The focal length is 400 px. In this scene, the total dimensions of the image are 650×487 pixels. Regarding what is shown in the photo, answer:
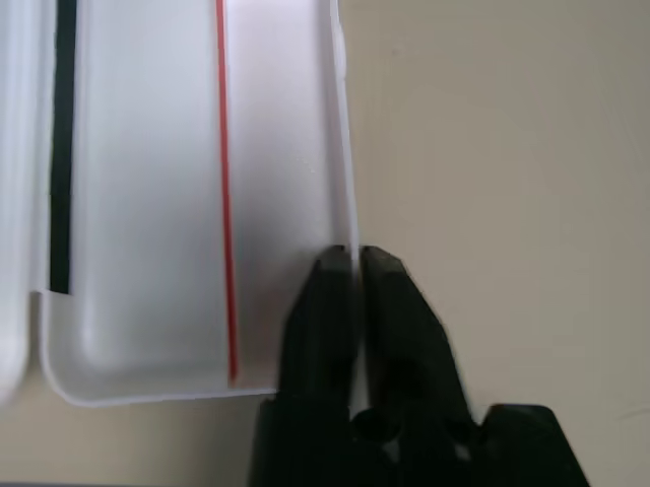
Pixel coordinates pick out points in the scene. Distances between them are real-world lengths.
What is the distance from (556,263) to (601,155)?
40 mm

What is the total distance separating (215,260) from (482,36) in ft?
0.372

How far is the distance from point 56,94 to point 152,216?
47 mm

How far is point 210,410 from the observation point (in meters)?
0.112

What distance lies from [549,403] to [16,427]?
0.149m

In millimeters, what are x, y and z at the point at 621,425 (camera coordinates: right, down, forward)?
(85, 52, 114)

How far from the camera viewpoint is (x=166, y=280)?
0.381 feet

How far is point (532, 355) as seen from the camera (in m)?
0.117

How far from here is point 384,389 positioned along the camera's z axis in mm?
77

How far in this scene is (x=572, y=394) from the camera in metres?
0.115

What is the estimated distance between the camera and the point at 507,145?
12.7 centimetres

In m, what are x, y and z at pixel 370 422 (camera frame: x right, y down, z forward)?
(0.008, 0.029, 0.065)

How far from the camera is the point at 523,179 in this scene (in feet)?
0.413

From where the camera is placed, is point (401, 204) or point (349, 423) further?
point (401, 204)

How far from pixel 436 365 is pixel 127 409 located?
8.8cm

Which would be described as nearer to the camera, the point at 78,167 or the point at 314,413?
the point at 314,413

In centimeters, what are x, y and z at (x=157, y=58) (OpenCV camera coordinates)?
(-5.1, -5.8, 12.2)

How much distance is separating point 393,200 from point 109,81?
9.4 cm

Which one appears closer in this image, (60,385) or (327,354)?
(327,354)

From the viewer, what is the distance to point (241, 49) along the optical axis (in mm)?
124

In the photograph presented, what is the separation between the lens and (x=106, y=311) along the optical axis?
114 millimetres
